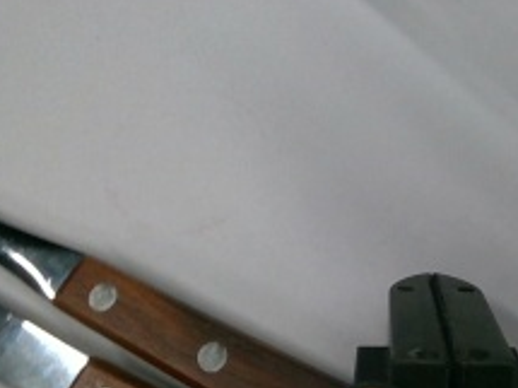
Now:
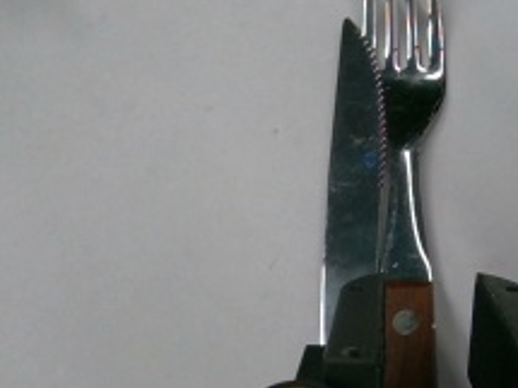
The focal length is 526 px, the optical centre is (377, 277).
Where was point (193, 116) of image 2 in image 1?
out of view
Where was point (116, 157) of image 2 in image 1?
out of view
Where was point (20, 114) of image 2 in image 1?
out of view
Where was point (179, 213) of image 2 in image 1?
out of view
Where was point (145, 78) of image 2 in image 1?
out of view
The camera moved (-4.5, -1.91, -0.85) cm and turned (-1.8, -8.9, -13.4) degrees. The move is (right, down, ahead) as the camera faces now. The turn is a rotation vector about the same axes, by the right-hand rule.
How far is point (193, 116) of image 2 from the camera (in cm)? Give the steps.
Match in image 1: out of view, so can't triangulate
Depth ≈ 15.3 cm
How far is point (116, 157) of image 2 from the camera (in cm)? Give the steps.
Match in image 1: out of view, so can't triangulate
Depth ≈ 15.2 cm
